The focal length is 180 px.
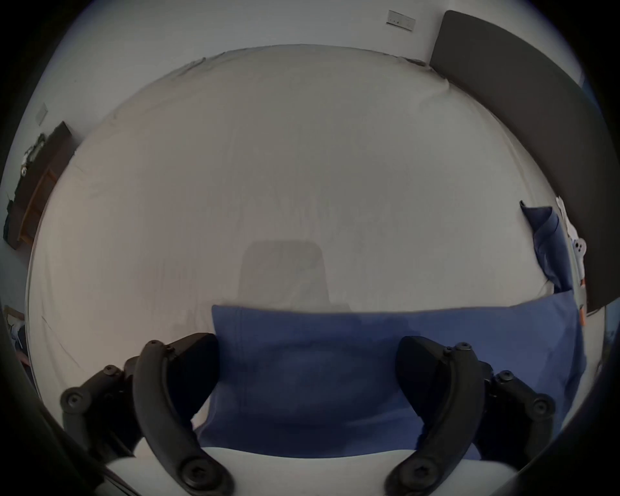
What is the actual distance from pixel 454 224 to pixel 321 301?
15.0 cm

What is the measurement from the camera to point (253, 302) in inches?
4.89

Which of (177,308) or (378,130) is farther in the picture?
(378,130)

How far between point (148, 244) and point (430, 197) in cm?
27.3

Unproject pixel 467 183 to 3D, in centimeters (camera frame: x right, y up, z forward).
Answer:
(19.0, 7.9, 16.0)

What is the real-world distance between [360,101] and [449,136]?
0.473 feet

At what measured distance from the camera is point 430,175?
0.518 ft

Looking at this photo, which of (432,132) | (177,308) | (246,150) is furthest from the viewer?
(432,132)

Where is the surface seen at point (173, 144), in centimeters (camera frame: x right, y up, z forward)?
(-16.3, 12.5, 15.6)

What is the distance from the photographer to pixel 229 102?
181 mm

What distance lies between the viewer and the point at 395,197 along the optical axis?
148 mm

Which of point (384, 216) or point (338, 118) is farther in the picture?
point (338, 118)

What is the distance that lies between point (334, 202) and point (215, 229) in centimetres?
9.8

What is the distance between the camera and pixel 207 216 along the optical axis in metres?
0.14

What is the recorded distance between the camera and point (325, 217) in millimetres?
140

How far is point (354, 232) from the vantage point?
13.9cm

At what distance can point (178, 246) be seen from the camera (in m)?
0.13

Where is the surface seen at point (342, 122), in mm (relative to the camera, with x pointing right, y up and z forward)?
(35, 140, 170)

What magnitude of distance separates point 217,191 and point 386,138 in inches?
7.13

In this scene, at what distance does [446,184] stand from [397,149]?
0.07 metres

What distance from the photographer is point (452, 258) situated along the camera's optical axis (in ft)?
0.45

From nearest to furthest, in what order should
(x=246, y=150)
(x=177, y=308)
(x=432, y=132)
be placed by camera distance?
(x=177, y=308), (x=246, y=150), (x=432, y=132)

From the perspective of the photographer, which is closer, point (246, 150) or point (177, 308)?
point (177, 308)
